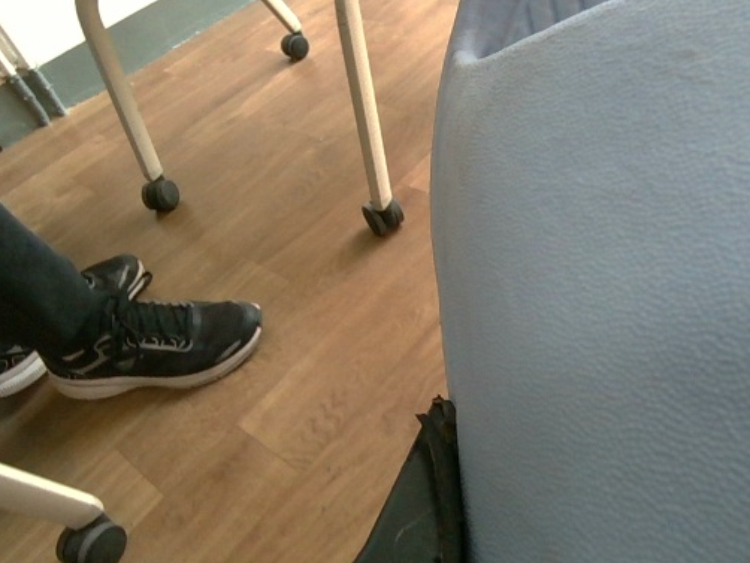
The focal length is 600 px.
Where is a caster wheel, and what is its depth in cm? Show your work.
Pixel: (93, 548)
Edges: (66, 530), (119, 557)
Span in the image = √((119 - 66)² + (557 - 530)²) = 59 px
Physical span ≈ 5.6 cm
Distance = focal length × physical span / span in the image = 600 × 5.6 / 59 = 56.9 cm
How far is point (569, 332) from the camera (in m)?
0.07
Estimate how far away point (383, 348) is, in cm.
70.5
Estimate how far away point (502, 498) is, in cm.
7.1
